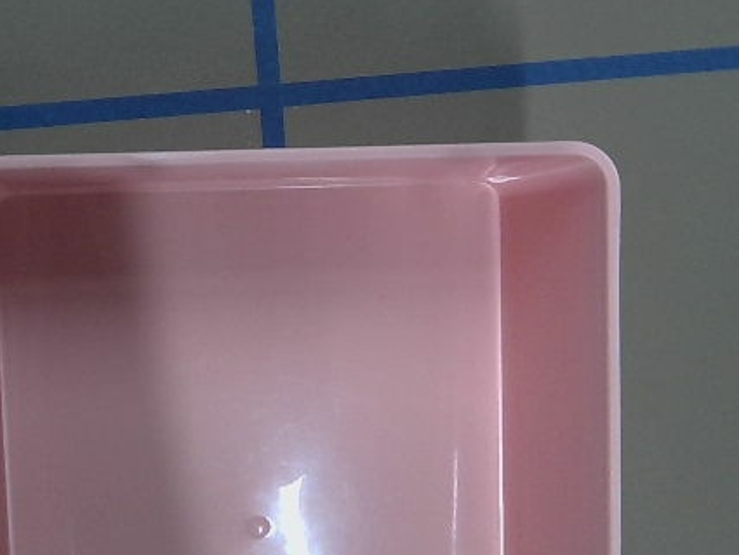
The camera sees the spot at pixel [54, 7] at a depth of 334 mm.
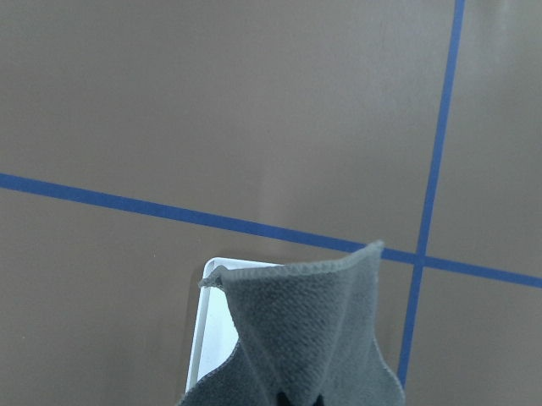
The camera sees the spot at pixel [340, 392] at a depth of 132 mm.
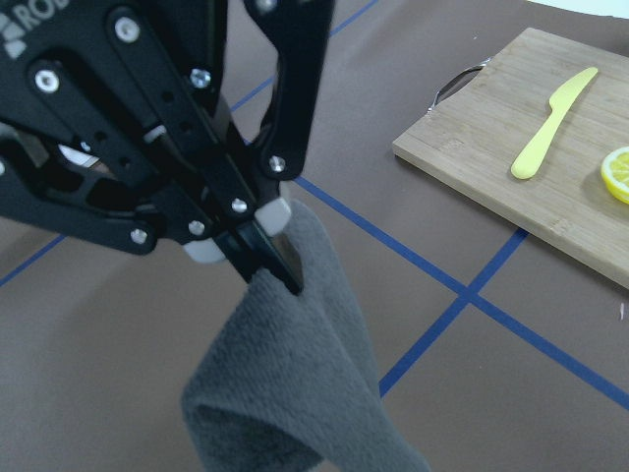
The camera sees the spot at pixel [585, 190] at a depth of 396 mm.
